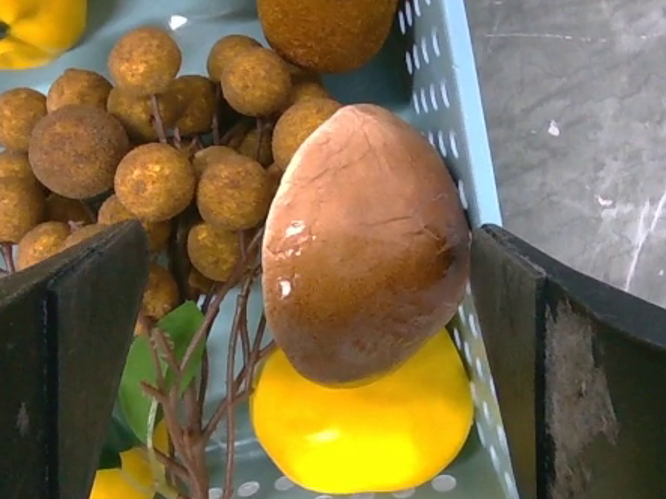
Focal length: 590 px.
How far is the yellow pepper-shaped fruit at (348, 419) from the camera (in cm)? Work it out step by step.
True size ≈ 7.1 cm
Edge pixels: (254, 431), (470, 404)
Size in pixels = √((470 − 254)² + (431 − 404)²) = 218 px
Depth = focal length × true size ÷ size in pixels = 590 × 7.1 ÷ 218 = 19.2 cm
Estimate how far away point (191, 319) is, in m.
0.174
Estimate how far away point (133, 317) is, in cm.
12.9
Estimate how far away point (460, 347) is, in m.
0.203
